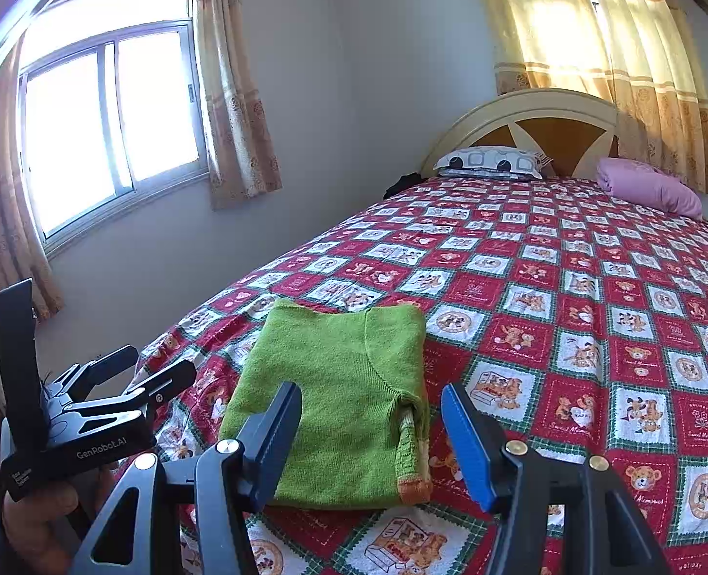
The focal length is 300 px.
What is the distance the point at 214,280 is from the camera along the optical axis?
57.06 inches

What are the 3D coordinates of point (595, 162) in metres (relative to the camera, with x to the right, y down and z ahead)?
(1.360, -0.764, 1.194)

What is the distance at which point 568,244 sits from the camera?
0.572 m

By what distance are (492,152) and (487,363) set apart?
141.2 cm

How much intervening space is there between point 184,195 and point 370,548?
153.6cm

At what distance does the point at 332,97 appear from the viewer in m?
1.837

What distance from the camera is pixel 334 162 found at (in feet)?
6.430

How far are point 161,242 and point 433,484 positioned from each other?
57.34 inches

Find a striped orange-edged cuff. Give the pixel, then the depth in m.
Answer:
[411,465], 0.196 m

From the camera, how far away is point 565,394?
255 millimetres

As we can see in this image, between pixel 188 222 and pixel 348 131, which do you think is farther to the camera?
pixel 348 131

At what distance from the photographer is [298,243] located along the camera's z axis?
71.95 inches

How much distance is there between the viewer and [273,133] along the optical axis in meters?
1.561

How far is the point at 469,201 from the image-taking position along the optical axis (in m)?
1.006

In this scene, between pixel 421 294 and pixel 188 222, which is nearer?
pixel 421 294

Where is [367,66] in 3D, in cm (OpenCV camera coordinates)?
(7.7, -169.2, 182.3)

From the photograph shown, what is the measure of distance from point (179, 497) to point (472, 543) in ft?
0.712
